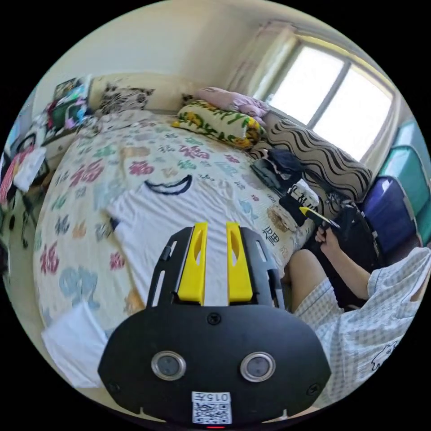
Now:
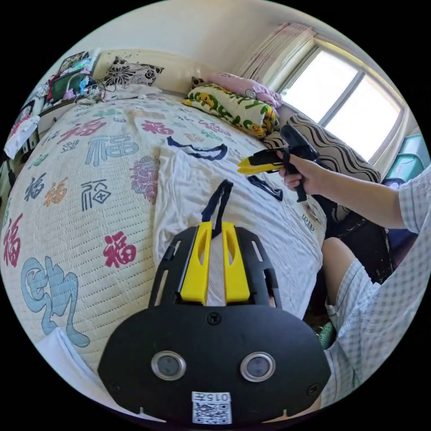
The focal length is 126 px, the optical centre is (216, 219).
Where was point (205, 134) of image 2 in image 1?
[180, 166]
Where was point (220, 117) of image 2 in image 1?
[206, 134]
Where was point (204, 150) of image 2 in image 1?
[173, 185]
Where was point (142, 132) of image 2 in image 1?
[129, 176]
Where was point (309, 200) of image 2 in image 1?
[280, 211]
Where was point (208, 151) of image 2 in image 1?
[176, 185]
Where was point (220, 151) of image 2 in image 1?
[186, 182]
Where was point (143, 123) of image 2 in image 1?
[130, 165]
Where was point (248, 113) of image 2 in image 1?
[230, 128]
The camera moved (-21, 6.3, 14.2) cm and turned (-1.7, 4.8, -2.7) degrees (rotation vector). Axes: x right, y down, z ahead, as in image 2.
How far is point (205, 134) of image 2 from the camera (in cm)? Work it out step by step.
Match in image 1: (180, 166)
Lens distortion: too large to triangulate
Depth by eye ~ 54.9 cm
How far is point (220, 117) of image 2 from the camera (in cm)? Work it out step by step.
Match in image 1: (206, 134)
Lens distortion: too large to triangulate
Depth by eye ~ 108.6 cm
